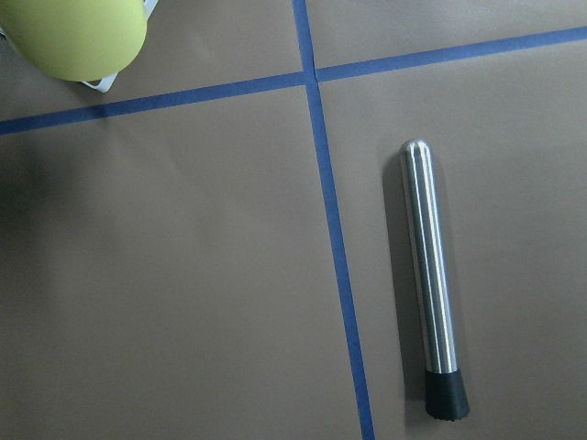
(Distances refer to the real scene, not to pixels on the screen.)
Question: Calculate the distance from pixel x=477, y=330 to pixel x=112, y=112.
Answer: 32.5 cm

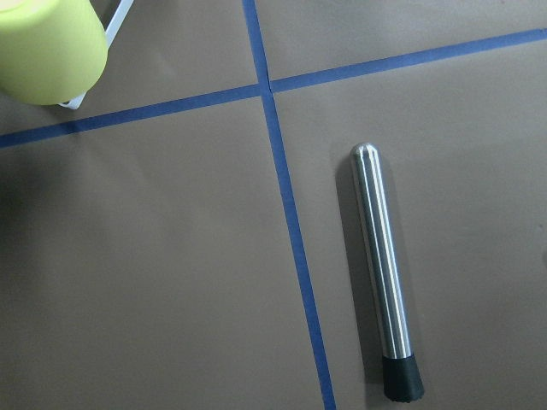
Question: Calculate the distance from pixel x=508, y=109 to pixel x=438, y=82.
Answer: 6.3 cm

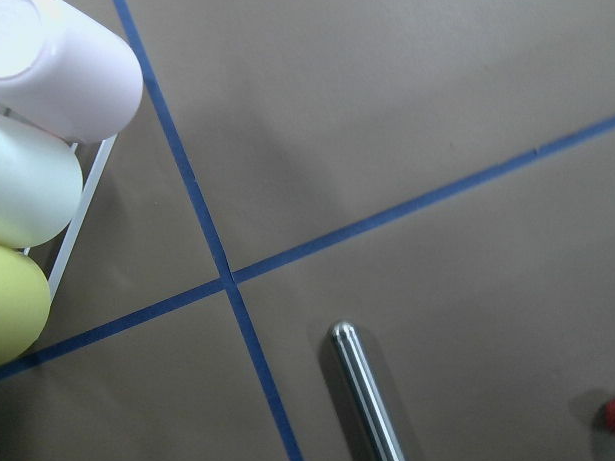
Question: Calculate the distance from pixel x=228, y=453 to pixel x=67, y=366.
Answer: 13.8 cm

